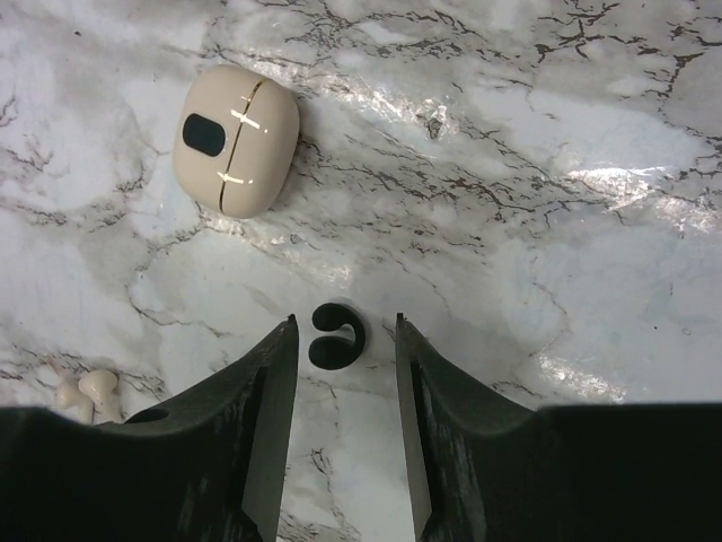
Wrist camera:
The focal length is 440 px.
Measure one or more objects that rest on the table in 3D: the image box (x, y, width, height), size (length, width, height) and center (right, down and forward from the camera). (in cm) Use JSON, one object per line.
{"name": "beige earbud case", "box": [173, 65, 126, 153], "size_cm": [5.0, 4.2, 2.4], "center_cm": [-4.5, -4.8, 16.9]}

